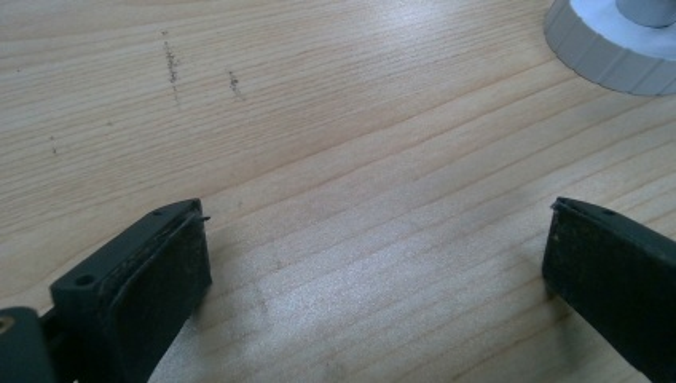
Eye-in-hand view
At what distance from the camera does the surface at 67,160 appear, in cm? 11.3
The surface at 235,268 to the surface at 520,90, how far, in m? 0.114
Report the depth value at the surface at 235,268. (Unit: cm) 9.6
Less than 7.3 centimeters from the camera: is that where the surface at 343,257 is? No.
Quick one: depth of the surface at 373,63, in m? 0.131
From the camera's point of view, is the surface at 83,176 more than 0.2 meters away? No.
